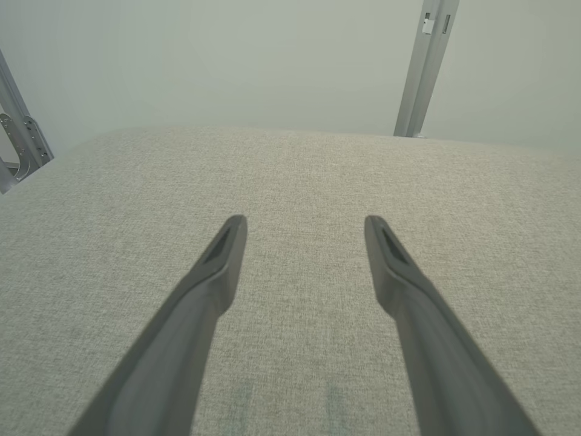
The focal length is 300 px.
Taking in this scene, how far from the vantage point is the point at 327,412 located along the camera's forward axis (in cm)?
14.8

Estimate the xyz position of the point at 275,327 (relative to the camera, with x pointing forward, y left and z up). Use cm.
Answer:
(17.9, 0.9, -6.5)

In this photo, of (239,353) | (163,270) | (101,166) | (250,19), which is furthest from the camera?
(250,19)

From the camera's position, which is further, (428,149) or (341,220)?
(428,149)

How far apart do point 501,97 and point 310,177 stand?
0.608m

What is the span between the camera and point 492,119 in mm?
669

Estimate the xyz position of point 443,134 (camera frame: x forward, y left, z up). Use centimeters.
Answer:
(70.4, -37.4, 20.2)

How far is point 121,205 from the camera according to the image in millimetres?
260

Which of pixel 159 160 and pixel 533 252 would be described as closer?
pixel 533 252

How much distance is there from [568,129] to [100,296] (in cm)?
96.3

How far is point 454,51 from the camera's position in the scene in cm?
58.2

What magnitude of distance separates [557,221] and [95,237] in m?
0.390

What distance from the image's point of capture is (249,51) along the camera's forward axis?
1.960 ft

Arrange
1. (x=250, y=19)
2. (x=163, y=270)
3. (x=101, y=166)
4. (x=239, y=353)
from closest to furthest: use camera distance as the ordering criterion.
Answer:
(x=239, y=353)
(x=163, y=270)
(x=101, y=166)
(x=250, y=19)

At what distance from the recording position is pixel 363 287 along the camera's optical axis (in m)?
0.199

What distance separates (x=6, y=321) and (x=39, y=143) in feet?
2.486

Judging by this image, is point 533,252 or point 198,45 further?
point 198,45

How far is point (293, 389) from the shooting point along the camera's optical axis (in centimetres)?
15.5

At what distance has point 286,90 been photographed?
0.647 meters

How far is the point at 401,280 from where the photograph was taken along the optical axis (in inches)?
3.23

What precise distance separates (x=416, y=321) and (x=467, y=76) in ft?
2.374

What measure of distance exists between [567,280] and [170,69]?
2.343 ft

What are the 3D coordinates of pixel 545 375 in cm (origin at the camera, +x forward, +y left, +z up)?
(15.9, -14.3, -8.9)
